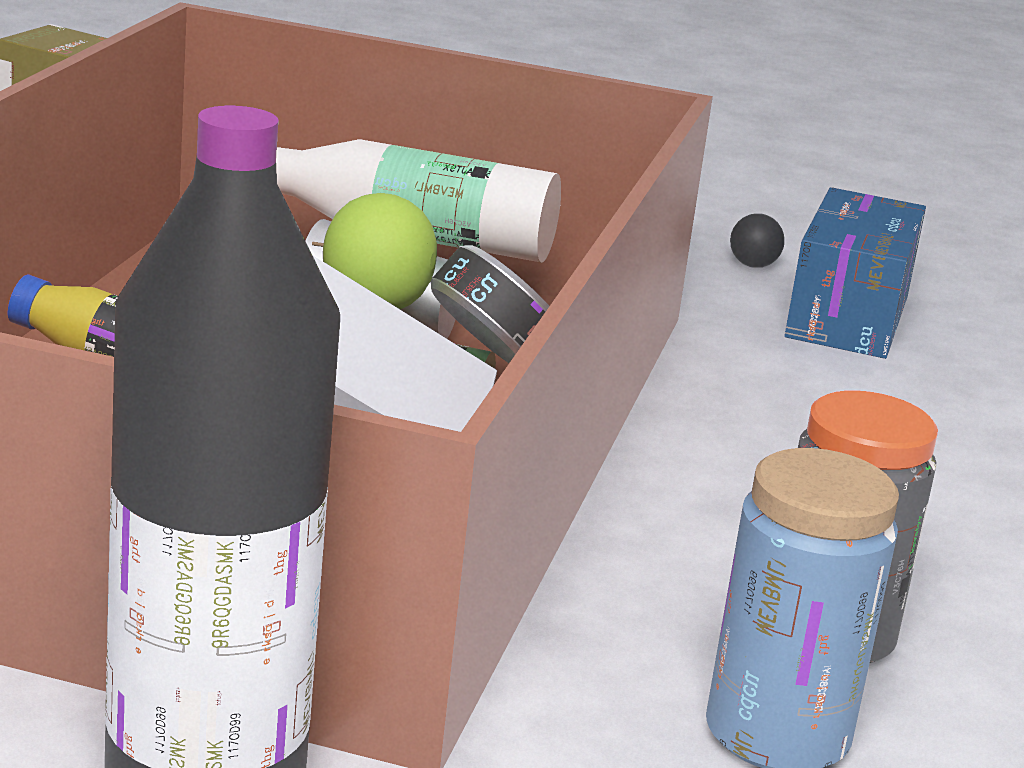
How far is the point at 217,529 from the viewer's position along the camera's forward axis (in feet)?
2.487

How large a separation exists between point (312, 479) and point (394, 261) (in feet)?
1.275

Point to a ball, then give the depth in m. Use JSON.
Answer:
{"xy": [757, 240], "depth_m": 1.516}

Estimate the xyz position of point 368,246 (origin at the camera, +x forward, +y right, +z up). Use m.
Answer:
(1.145, -0.084, 0.081)

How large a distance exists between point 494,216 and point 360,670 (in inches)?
18.14

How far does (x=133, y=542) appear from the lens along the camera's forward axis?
2.537 feet

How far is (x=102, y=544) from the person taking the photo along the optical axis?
0.892m

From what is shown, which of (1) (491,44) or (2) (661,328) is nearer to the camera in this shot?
(2) (661,328)

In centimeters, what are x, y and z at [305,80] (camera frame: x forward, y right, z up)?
(142.0, -15.1, 22.1)

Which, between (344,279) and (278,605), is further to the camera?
(344,279)

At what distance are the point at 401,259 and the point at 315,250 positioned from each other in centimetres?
15.0

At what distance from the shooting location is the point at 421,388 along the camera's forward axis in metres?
1.082

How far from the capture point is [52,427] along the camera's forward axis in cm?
87.4

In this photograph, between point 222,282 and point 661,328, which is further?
point 661,328

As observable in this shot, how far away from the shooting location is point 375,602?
0.865 m

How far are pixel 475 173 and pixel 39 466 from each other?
473 mm

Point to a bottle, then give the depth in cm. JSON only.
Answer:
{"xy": [219, 470], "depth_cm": 74.7}

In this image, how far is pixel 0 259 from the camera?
1.219m

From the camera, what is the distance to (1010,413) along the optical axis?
133.6 centimetres
